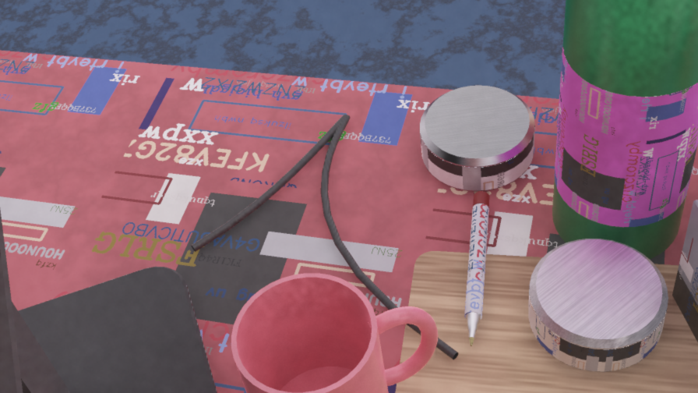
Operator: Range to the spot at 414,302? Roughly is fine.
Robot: ~66 cm.
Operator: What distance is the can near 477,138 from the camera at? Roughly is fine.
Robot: ~71 cm.
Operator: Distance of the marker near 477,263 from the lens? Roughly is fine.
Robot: ~66 cm.
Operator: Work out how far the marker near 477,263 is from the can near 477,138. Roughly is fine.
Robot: ~10 cm.
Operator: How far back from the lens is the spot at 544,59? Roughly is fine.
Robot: ~214 cm.
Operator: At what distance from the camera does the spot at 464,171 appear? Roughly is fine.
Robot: ~70 cm.
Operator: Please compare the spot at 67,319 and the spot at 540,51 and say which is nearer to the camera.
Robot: The spot at 67,319.
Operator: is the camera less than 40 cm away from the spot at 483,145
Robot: No.
